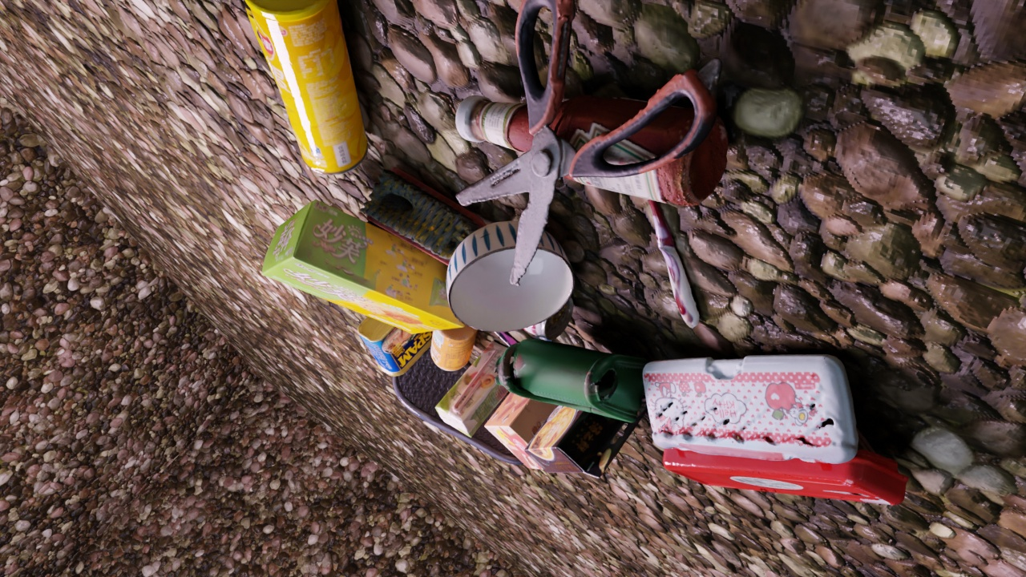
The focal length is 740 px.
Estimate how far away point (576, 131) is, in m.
0.467
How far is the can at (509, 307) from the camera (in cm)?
76.8
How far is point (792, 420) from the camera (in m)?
0.575
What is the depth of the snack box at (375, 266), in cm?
84.9
